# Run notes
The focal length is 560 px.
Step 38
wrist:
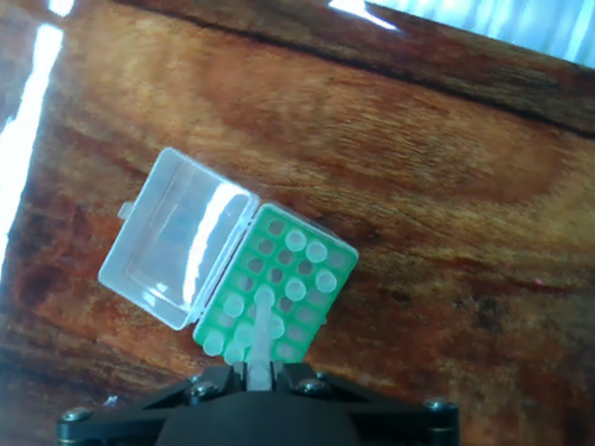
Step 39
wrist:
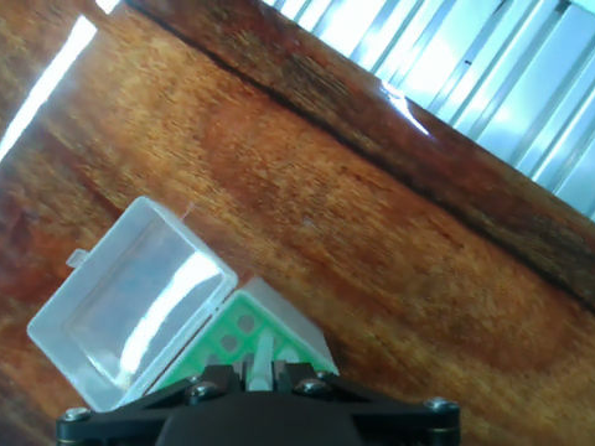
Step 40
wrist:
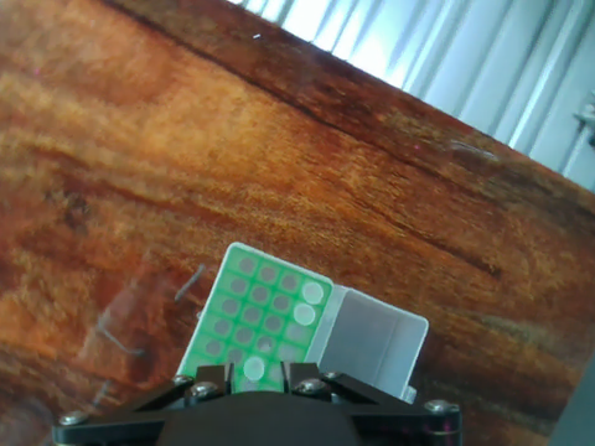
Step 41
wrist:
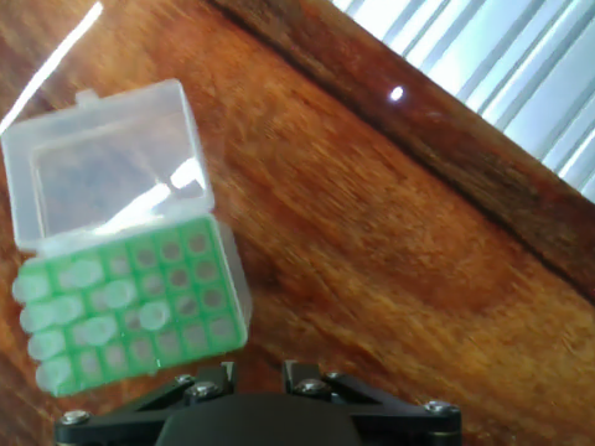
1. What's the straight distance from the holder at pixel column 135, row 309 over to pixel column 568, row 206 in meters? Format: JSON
{"estimate_m": 0.355}
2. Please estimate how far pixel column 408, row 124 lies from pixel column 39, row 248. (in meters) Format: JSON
{"estimate_m": 0.304}
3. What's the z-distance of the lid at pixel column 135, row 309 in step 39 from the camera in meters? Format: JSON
{"estimate_m": 0.482}
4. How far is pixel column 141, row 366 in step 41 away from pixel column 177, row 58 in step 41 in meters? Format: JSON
{"estimate_m": 0.269}
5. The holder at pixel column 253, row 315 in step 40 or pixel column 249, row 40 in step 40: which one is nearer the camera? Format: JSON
{"estimate": "holder at pixel column 253, row 315 in step 40"}
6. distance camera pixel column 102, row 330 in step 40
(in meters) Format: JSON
{"estimate_m": 0.543}
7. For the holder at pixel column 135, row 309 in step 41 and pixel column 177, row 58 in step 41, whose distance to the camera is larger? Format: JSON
{"estimate": "pixel column 177, row 58 in step 41"}
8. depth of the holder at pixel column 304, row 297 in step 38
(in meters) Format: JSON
{"estimate_m": 0.430}
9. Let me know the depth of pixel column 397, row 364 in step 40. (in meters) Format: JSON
{"estimate_m": 0.482}
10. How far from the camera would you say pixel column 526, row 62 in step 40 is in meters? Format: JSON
{"estimate_m": 0.586}
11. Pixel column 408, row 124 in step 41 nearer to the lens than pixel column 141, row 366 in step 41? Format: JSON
{"estimate": false}
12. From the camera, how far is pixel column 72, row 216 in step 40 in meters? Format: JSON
{"estimate_m": 0.541}
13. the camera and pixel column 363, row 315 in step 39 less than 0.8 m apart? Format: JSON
{"estimate": true}
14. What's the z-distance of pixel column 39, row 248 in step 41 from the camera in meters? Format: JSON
{"estimate_m": 0.358}
